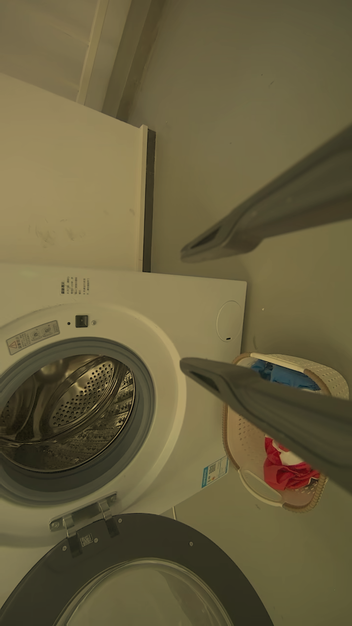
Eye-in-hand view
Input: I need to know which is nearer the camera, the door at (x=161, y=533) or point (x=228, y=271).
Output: the door at (x=161, y=533)
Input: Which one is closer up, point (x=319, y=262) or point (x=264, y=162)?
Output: point (x=319, y=262)
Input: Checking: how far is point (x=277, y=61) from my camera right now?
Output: 0.601 m
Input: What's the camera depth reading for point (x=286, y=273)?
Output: 0.618 m
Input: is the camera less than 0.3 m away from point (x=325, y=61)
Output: no
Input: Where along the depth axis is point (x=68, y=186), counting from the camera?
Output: 0.903 m
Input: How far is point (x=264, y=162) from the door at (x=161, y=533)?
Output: 0.918 m
